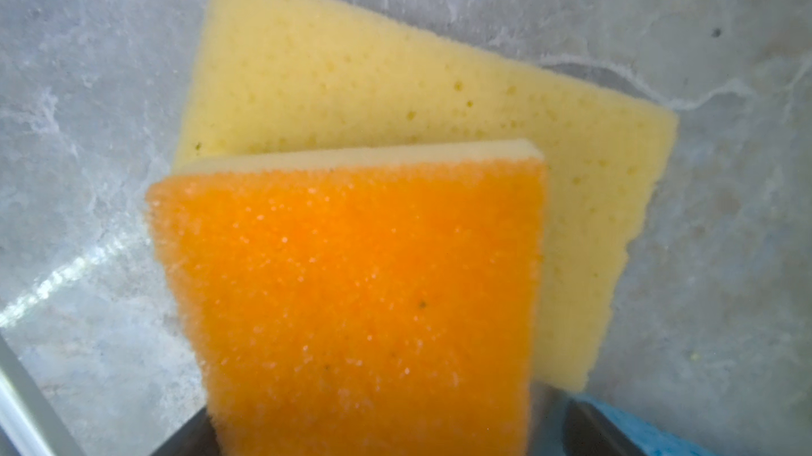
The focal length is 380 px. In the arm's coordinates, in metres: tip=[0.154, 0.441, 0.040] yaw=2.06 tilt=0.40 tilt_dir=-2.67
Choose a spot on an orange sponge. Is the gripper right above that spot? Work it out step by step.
Orange sponge: at (353, 325)
Going straight down, the gripper lands at: (404, 371)
Error right in the image ≈ -0.011 m
Error up in the image ≈ 0.031 m
Image right, in the arm's axes = (cos(yaw), sin(yaw)) = (cos(2.06), sin(2.06)) = (-0.470, 0.883)
Image up, in the arm's axes = (-sin(yaw), cos(yaw)) = (-0.883, -0.470)
Move = error right · image right + error up · image up = -0.011 · (-0.470, 0.883) + 0.031 · (-0.883, -0.470) = (-0.022, -0.024) m
Target = tip + move = (0.154, 0.441) + (-0.022, -0.024) = (0.132, 0.417) m
Distance to move = √((-0.022)² + (-0.024)²) = 0.033 m
Lined up (within 0.02 m)? 0.033 ≥ 0.02, so no
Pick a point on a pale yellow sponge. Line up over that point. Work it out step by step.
Pale yellow sponge: at (353, 71)
Going straight down, the gripper lands at: (404, 371)
Error right in the image ≈ -0.013 m
Error up in the image ≈ 0.082 m
Image right, in the arm's axes = (cos(yaw), sin(yaw)) = (cos(2.06), sin(2.06)) = (-0.470, 0.883)
Image up, in the arm's axes = (-sin(yaw), cos(yaw)) = (-0.883, -0.470)
Move = error right · image right + error up · image up = -0.013 · (-0.470, 0.883) + 0.082 · (-0.883, -0.470) = (-0.066, -0.050) m
Target = tip + move = (0.154, 0.441) + (-0.066, -0.050) = (0.088, 0.391) m
Distance to move = √((-0.066)² + (-0.050)²) = 0.083 m
Lined up already (within 0.02 m)? 0.083 ≥ 0.02, so no
